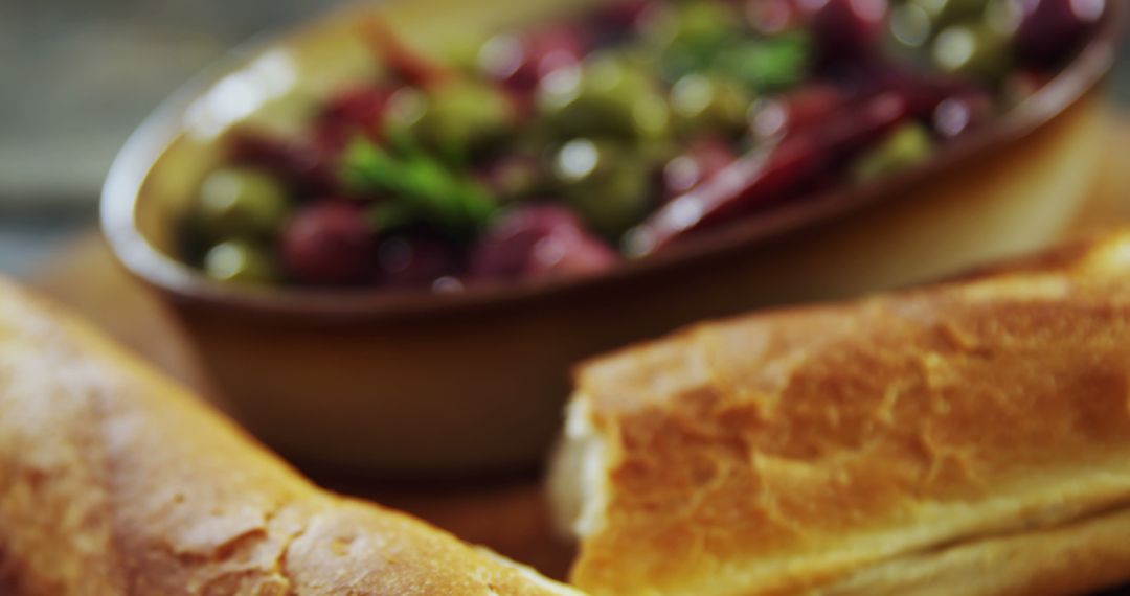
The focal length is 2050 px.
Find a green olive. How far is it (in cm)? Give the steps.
Location: (606, 100)
Opposite edges: (538, 95), (669, 108)
Apparent size = √((669 - 538)² + (108 - 95)²) = 132 px
True size ≈ 2.4 cm
Depth = focal length · true size / apparent size = 2050 · 2.4 / 132 = 37.3 cm
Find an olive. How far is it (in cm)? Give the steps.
Location: (537, 246)
Opposite edges: (471, 252), (610, 249)
Apparent size = √((610 - 471)² + (252 - 249)²) = 139 px
True size ≈ 2.2 cm
Depth = focal length · true size / apparent size = 2050 · 2.2 / 139 = 32.4 cm
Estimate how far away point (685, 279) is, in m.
0.311
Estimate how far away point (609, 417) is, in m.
0.282
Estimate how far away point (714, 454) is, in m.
0.278
